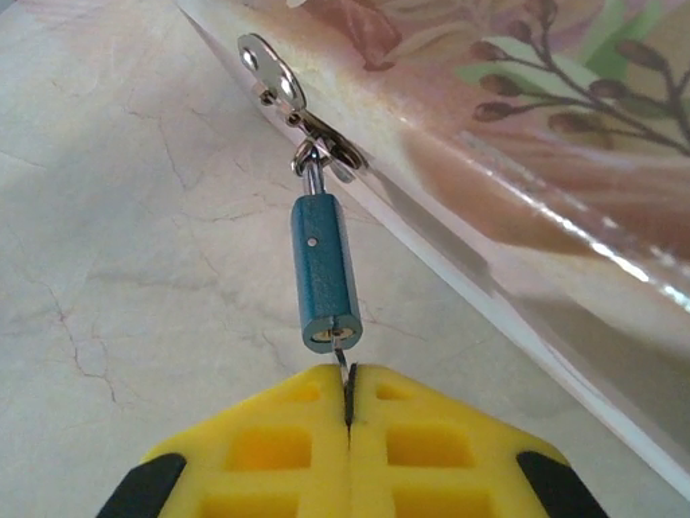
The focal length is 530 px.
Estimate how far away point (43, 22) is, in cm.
43.1
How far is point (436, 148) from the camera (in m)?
0.064
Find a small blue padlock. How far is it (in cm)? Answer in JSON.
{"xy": [330, 319], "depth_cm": 9.0}
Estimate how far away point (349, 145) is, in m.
0.098
